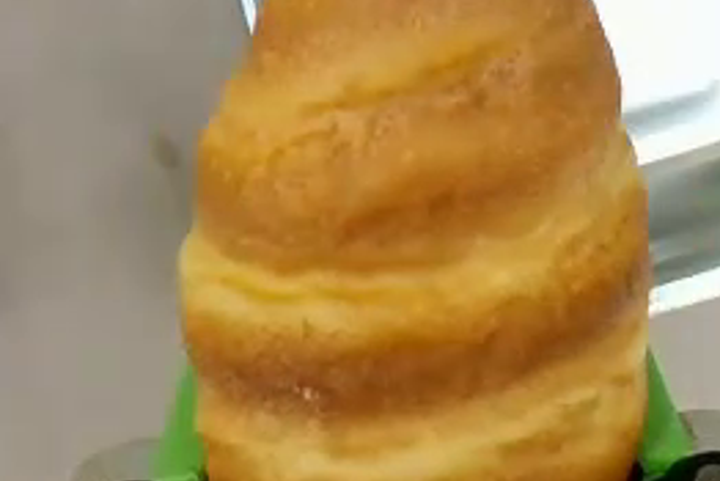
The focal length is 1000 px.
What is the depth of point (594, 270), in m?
0.10
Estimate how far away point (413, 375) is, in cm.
9.8
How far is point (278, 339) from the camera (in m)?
0.10
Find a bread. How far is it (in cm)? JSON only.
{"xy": [416, 278], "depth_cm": 9.9}
